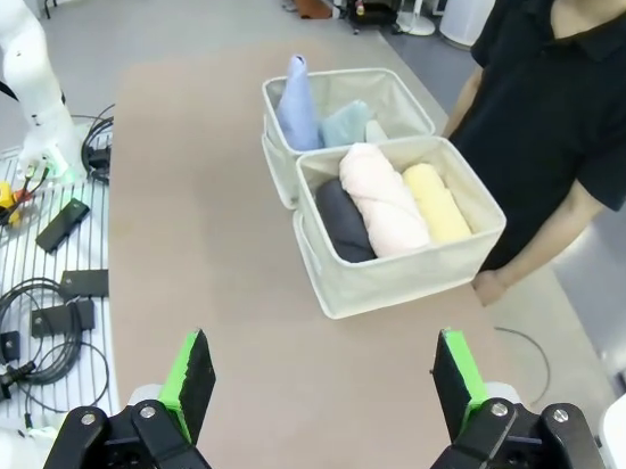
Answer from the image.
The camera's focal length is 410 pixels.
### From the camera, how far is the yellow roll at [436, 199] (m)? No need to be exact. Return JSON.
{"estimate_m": 0.69}

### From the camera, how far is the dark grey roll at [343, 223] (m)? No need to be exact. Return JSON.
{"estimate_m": 0.65}

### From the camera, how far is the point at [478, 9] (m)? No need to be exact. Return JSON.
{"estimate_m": 2.71}

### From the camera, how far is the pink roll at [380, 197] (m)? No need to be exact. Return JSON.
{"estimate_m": 0.60}

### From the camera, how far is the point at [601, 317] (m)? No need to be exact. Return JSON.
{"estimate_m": 1.65}

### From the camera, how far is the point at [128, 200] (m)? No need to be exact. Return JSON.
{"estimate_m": 0.74}

